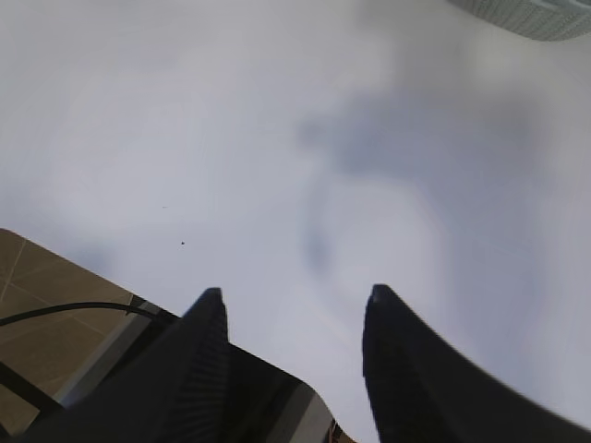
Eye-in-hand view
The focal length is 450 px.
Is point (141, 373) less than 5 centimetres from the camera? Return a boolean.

False

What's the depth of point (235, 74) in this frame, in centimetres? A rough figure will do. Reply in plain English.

Measured from the camera, point (235, 74) is 39 centimetres away.

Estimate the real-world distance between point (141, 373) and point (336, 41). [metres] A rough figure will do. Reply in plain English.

The straight-line distance between point (141, 373) and point (336, 41) is 0.35 metres.

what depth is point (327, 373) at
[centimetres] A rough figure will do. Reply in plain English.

Measured from the camera, point (327, 373) is 37 centimetres away.

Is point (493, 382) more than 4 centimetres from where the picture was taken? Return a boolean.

True

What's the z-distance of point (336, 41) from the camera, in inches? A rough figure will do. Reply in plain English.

The camera is separated from point (336, 41) by 15 inches.

